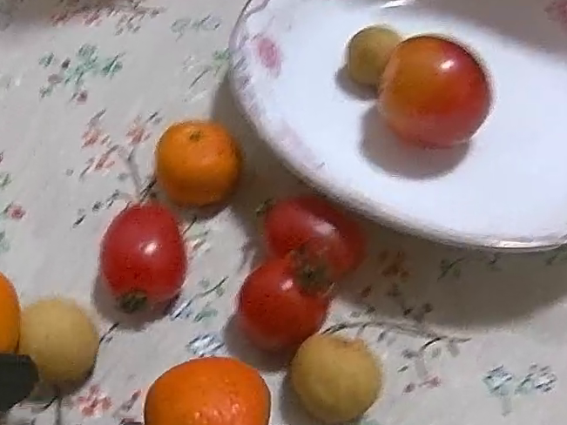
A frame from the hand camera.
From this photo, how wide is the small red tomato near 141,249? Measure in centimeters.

2.8 centimeters.

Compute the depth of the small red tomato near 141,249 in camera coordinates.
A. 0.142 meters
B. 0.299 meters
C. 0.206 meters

C. 0.206 meters

